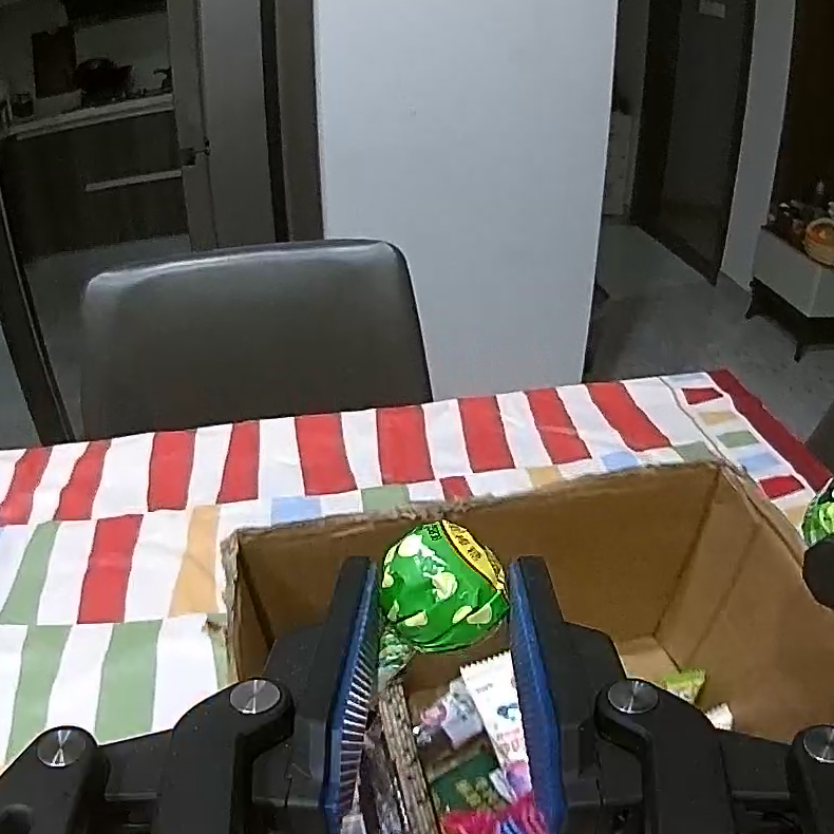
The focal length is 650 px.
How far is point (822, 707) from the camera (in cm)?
22.7
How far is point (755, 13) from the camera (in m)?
2.061
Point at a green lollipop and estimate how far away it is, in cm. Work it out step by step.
Position in the image: (442, 591)
Opposite edges: (414, 527), (452, 651)
Span in the image = √((452 − 414)² + (651 − 527)²) = 130 px
True span ≈ 2.5 cm
Depth = focal length × true span ÷ span in the image = 650 × 2.5 ÷ 130 = 12.5 cm
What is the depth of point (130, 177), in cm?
286.6
